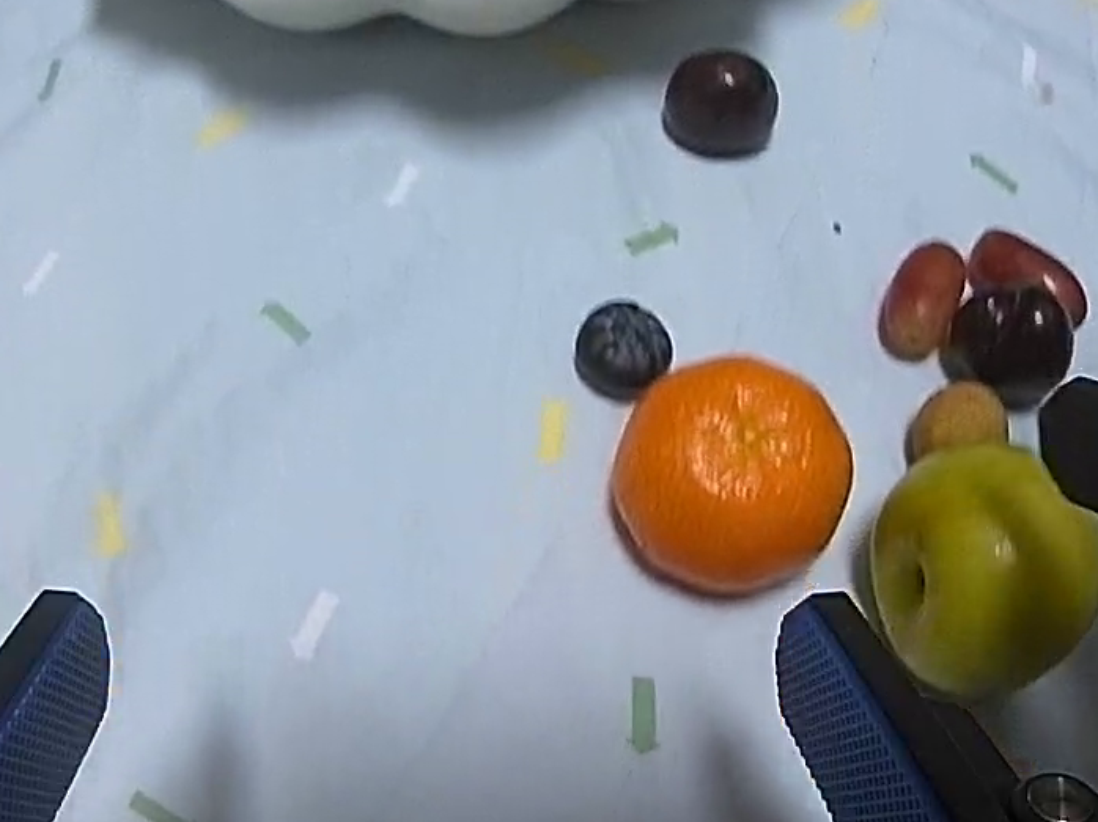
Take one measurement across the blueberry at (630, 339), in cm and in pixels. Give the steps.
Actual span ≈ 2.2 cm
Edge pixels: (585, 385), (655, 315)
Span in the image = sqrt((655 - 585)^2 + (385 - 315)^2) = 99 px
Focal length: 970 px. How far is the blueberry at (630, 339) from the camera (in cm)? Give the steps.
Distance from the camera = focal length * actual span / span in the image = 970 * 2.2 / 99 = 21.6 cm
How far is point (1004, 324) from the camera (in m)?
0.185
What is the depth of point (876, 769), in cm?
8.4
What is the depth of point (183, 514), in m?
0.199
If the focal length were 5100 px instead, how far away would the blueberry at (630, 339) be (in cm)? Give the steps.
Distance from the camera = focal length * actual span / span in the image = 5100 * 2.2 / 99 = 113.3 cm
